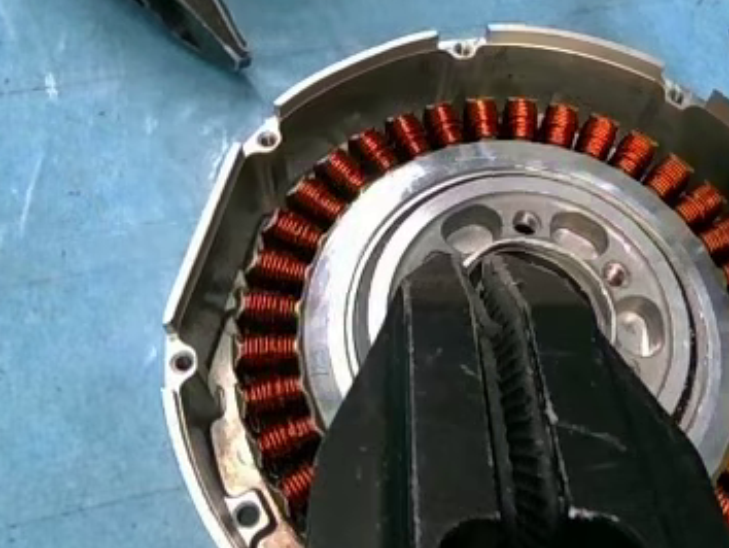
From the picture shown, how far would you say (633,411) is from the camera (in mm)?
69

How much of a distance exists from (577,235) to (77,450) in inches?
3.32

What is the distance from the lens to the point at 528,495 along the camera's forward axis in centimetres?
6.5

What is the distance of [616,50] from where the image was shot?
12.2 centimetres

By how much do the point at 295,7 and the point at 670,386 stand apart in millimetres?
109

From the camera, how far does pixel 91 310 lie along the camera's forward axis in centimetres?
14.1

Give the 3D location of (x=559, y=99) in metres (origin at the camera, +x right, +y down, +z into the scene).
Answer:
(0.032, -0.028, 0.129)

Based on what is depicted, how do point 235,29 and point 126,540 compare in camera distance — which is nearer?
point 126,540

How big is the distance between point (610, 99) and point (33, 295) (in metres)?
0.102

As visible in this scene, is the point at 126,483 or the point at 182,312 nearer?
the point at 182,312

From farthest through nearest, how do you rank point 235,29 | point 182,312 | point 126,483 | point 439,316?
point 235,29 > point 126,483 > point 182,312 > point 439,316

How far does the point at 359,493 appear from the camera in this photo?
65 millimetres

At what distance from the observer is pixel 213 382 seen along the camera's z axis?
113 mm

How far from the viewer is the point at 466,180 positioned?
0.115 metres

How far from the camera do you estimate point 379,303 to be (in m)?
0.111

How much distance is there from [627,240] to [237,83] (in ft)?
0.276

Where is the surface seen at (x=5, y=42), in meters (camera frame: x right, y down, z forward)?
(-0.074, -0.048, 0.164)

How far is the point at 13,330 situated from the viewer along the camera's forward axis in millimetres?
139

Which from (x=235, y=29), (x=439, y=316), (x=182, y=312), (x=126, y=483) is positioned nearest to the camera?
(x=439, y=316)

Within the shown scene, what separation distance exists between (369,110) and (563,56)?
32 millimetres

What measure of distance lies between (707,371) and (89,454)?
0.093m

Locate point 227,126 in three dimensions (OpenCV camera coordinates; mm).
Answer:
(-27, -28, 156)

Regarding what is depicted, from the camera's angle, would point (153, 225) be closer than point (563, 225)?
No
